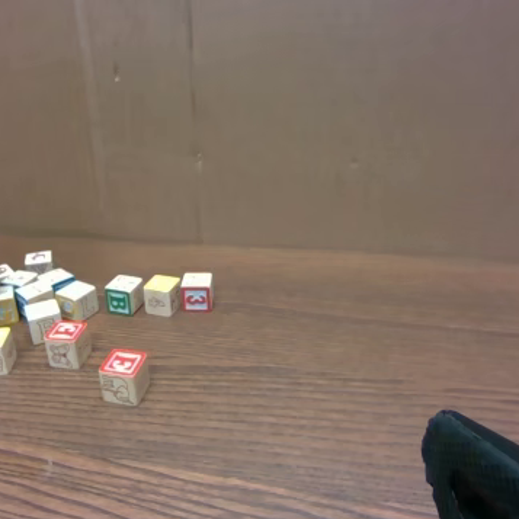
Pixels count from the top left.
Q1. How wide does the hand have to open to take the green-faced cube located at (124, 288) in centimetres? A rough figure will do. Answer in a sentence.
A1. I'd estimate 4 cm.

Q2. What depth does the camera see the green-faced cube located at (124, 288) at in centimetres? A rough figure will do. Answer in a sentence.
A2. The camera is 49 cm from the green-faced cube located at (124, 288).

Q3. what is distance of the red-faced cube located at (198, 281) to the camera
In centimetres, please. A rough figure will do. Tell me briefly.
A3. Around 49 cm.

